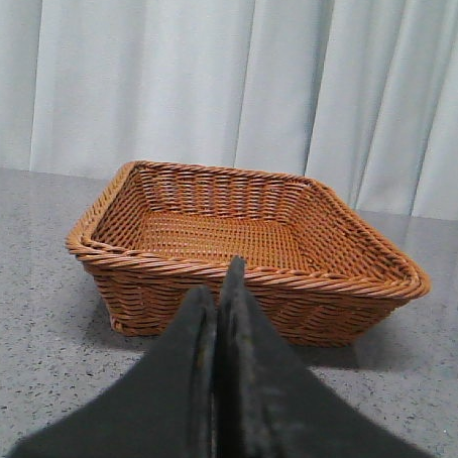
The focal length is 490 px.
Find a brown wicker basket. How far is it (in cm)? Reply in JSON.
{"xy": [163, 232], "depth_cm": 53.4}
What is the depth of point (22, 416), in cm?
25.2
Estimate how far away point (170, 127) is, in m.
0.770
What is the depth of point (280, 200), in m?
0.621
